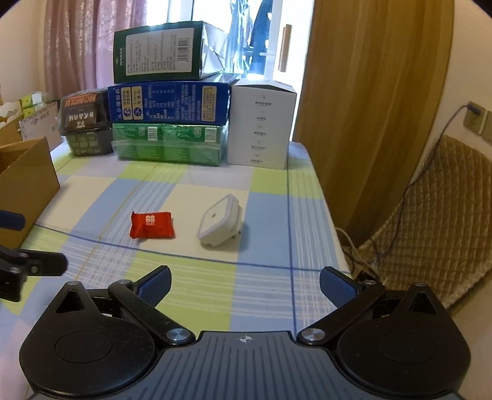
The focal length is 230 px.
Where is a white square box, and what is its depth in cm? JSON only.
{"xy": [262, 106], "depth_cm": 42.2}
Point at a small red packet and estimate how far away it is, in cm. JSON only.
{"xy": [156, 225], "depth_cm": 31.8}
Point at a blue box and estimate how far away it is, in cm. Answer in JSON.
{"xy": [169, 102], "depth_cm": 41.0}
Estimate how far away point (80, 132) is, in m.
0.442
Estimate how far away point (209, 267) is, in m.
0.294
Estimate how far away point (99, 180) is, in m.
0.426
